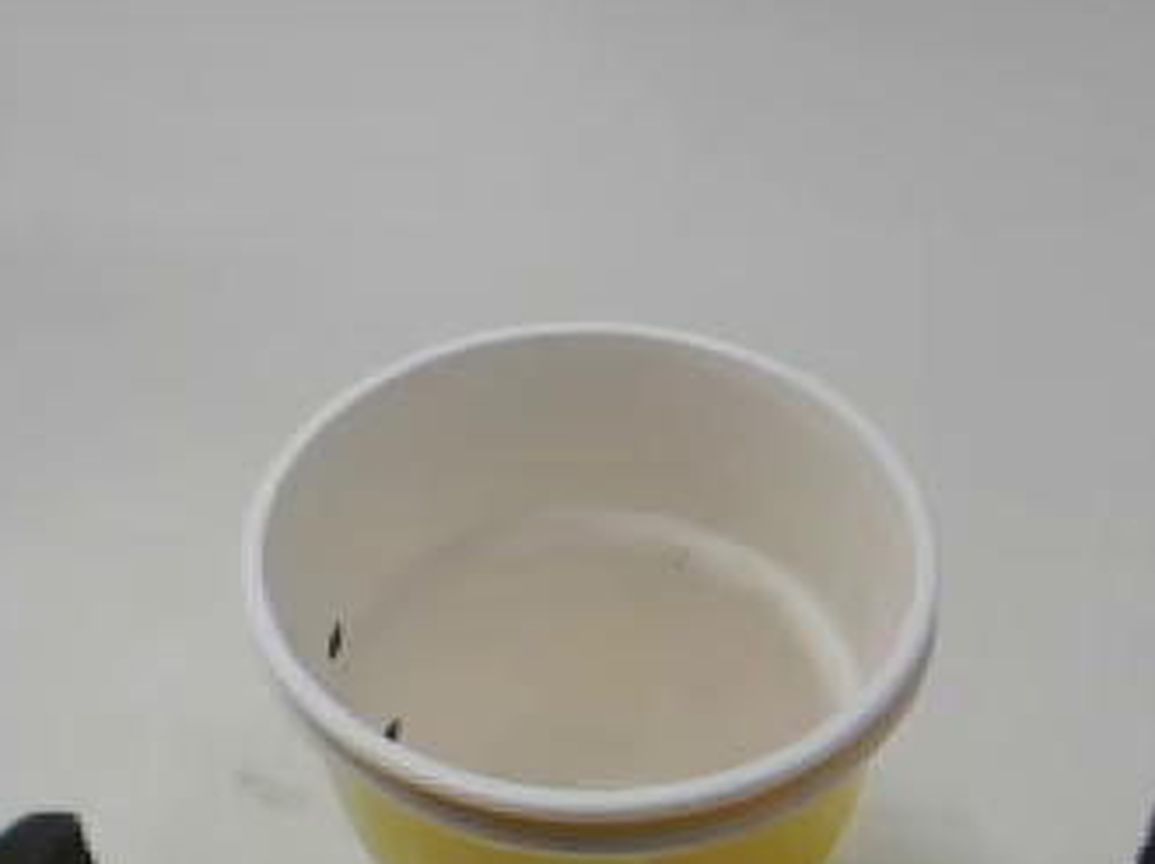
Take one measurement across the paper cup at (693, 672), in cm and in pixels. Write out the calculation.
Physical span ≈ 6.1 cm
Edges: (356, 825), (937, 562)
Span in the image = √((937 − 356)² + (825 − 562)²) = 638 px
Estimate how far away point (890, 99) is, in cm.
38.1
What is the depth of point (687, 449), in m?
0.197
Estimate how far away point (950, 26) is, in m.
0.403
